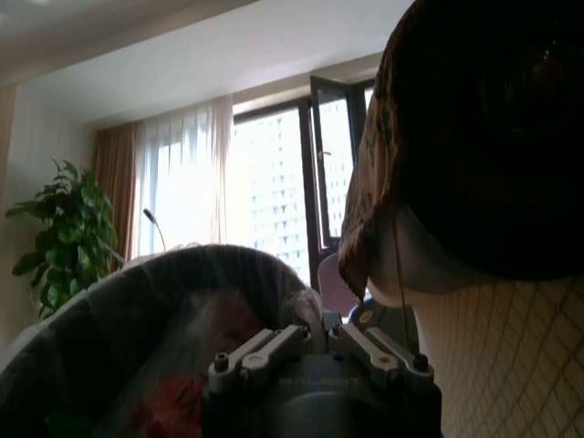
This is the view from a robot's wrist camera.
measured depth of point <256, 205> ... 3.18 metres
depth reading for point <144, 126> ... 3.43 metres
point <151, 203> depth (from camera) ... 3.27 metres
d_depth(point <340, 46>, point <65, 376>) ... 2.50 metres
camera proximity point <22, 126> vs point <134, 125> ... Point <22, 126>
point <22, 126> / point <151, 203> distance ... 1.17 metres
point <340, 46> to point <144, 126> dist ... 2.31 metres
